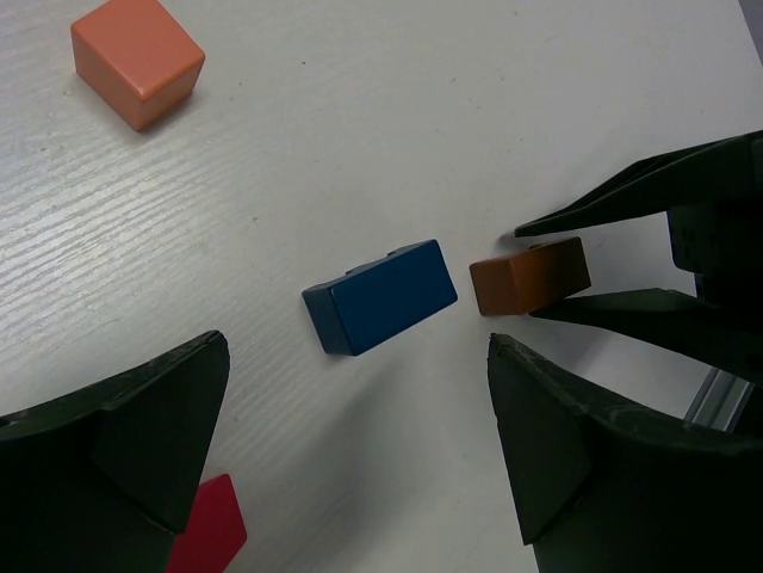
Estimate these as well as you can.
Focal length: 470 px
With sorted(objs, key=lambda o: -o.x), would the brown block located at (x=520, y=283) appear before or after a detection at the image's centre column?
Answer:
Before.
If the camera image is displayed rotated a half-turn, which side, left or right, would the orange cube located at (x=136, y=56) be on relative to the blue block located at (x=359, y=309)?
Answer:
Right.
If the blue block located at (x=359, y=309) stays put and the orange cube located at (x=136, y=56) is nudged so they separate, which way is the orange cube located at (x=136, y=56) nudged, right or left, as the camera sees it?
Answer:
Left.
To shift a digital zoom from framing the red block located at (x=212, y=537) to framing the brown block located at (x=520, y=283), which horizontal direction must the view pan in the image, left or right?
Answer:
Right.
If you swept your eyes up from the bottom edge of the picture, which of the blue block located at (x=359, y=309) or the orange cube located at (x=136, y=56) would you come to first?
Answer:
The blue block.
